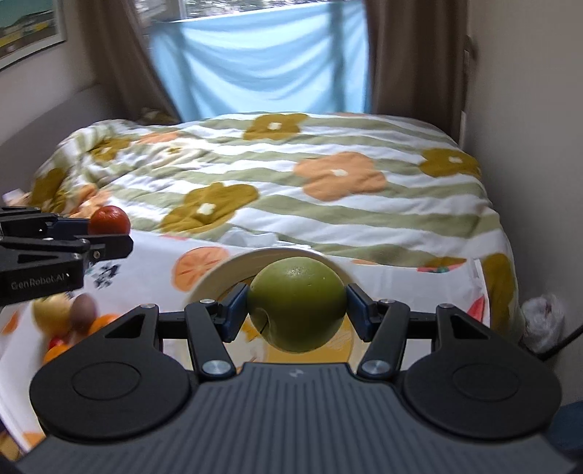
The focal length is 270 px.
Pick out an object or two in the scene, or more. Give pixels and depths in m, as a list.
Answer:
- fruit-print tablecloth (153, 269): 0.351 m
- flowered striped blanket (291, 182): 0.799 m
- mandarin (109, 219): 0.163 m
- green apple (297, 304): 0.114 m

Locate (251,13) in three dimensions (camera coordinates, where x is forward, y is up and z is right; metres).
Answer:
(1.140, 1.143, -0.234)

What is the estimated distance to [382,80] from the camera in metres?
1.140

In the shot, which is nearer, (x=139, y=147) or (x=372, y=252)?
(x=372, y=252)

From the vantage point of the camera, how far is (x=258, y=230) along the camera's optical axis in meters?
0.646

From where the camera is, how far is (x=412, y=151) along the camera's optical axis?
0.899m

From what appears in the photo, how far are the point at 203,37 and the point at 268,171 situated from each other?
43.26 inches

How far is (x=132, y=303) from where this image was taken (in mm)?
307

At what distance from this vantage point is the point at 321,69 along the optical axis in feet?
4.311

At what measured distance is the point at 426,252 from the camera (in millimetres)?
547

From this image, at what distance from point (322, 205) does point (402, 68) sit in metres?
0.890

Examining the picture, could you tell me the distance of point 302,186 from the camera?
778 mm

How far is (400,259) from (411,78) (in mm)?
1009

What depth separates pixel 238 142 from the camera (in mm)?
1072

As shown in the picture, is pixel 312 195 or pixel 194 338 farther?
pixel 312 195

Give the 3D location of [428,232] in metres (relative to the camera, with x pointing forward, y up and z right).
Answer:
(0.592, -0.019, 0.317)

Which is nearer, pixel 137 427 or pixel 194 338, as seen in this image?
pixel 137 427

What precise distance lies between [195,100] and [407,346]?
1.744 metres
